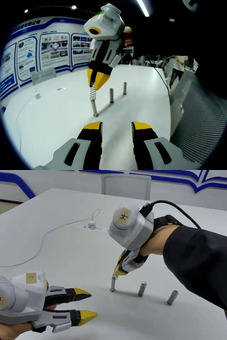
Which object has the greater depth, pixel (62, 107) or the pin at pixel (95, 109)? Farther: pixel (62, 107)
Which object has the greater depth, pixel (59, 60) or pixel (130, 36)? Farther: pixel (59, 60)
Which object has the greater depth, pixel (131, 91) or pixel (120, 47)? Farther: pixel (131, 91)
